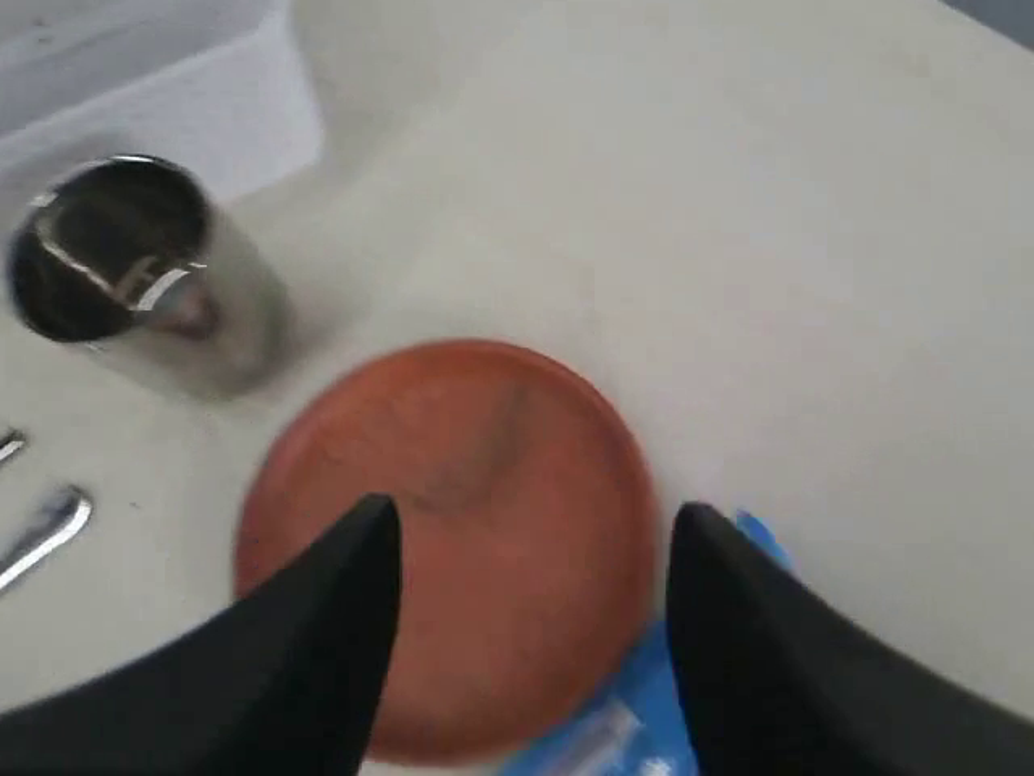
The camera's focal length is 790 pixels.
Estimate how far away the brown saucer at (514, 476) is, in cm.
27.3
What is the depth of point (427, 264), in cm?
32.7
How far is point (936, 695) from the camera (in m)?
0.07
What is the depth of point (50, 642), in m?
0.29
